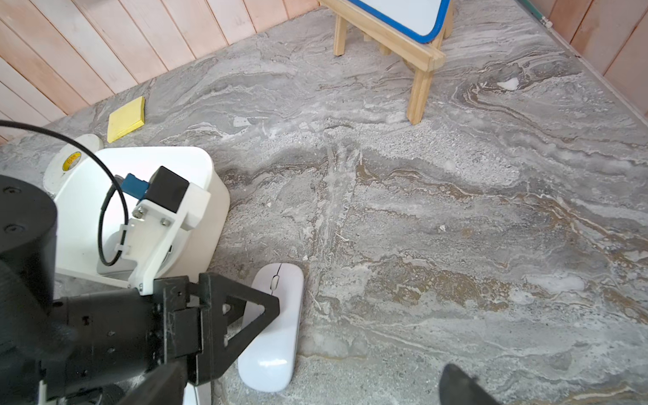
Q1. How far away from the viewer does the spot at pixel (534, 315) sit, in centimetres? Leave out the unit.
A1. 23.9

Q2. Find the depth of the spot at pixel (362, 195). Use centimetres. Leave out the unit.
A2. 33.3

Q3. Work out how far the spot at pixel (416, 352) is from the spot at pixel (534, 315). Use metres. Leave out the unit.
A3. 0.099

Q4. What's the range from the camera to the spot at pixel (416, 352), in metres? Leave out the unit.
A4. 0.245

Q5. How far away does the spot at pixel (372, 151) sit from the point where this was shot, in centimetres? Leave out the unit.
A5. 35.9

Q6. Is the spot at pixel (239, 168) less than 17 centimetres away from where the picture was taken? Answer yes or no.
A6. no

